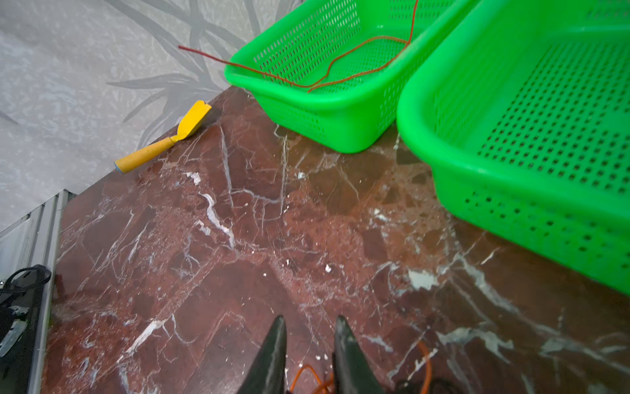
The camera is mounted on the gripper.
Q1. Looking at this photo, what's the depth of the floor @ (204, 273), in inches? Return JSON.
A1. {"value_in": 9.7}

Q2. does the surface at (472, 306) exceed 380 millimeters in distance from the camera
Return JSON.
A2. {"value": false}

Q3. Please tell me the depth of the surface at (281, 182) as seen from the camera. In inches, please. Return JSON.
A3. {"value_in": 11.5}

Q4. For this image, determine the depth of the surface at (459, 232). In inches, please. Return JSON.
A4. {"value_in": 7.5}

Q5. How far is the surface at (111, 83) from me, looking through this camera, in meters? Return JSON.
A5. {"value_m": 0.456}

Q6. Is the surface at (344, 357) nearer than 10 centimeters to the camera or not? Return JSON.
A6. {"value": true}

